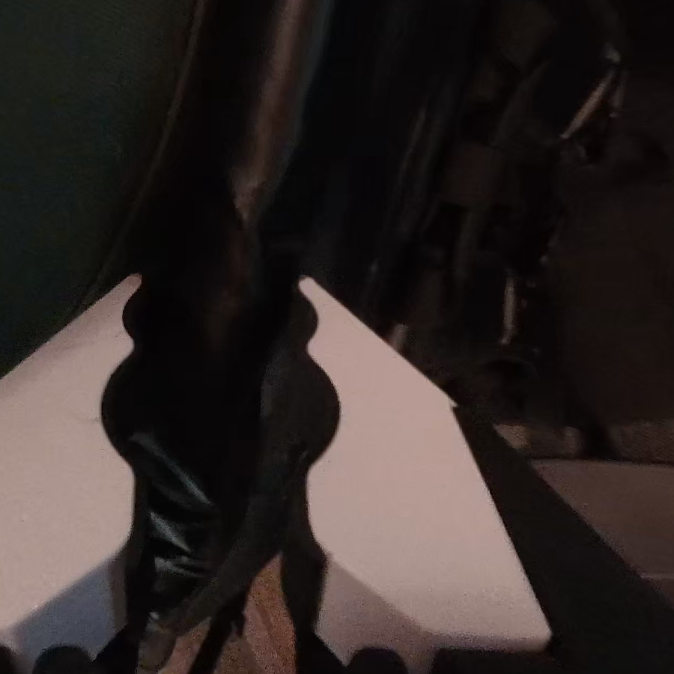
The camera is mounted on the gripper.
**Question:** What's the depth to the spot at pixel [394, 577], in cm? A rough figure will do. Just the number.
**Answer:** 7

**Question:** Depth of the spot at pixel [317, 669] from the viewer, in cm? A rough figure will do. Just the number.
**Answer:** 24

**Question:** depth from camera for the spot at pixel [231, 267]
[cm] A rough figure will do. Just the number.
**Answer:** 12

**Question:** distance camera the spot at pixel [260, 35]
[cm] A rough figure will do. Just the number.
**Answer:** 12

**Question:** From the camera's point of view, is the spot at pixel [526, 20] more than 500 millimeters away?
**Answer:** nope

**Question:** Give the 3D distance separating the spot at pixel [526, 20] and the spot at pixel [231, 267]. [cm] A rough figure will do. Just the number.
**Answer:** 18

